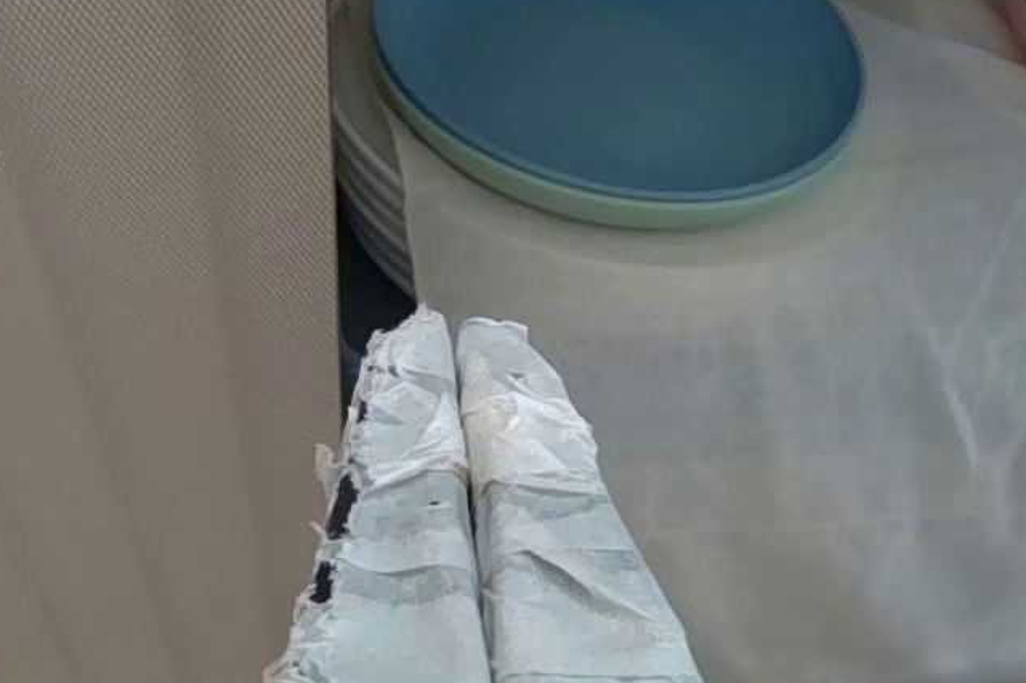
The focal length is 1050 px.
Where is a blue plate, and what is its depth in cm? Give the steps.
Position in the image: (614, 44)
Edges: (370, 33), (865, 88)
Span in pixels = √((865 - 370)² + (88 - 33)²) = 498 px
Actual span ≈ 19.3 cm
Distance from the camera = focal length · actual span / span in pixels = 1050 · 19.3 / 498 = 40.7 cm
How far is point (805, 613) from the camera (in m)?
0.448
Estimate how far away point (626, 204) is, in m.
0.348
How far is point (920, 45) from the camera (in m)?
0.438
